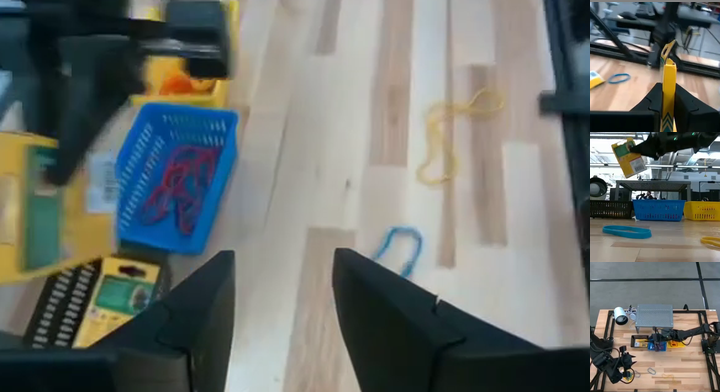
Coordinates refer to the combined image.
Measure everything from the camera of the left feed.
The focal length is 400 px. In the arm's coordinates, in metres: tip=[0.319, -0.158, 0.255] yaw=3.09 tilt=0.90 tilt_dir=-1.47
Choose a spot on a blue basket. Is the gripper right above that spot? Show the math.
Blue basket: pixel (169, 180)
Where the gripper would land: (324, 379)
Error right in the picture ≈ -0.153 m
Error up in the picture ≈ 0.205 m
Picture right, in the arm's axes = (cos(yaw), sin(yaw)) = (cos(3.09), sin(3.09)) = (-0.999, 0.052)
Picture up, in the arm's axes = (-sin(yaw), cos(yaw)) = (-0.052, -0.999)
Move = error right · picture right + error up · picture up = -0.153 · (-0.999, 0.052) + 0.205 · (-0.052, -0.999) = (0.142, -0.213) m
Goal = tip + move = (0.319, -0.158) + (0.142, -0.213) = (0.461, -0.371) m
Distance to move = √(0.142² + (-0.213)²) = 0.256 m
Lined up (within 0.02 m)? 0.256 ≥ 0.02, so no
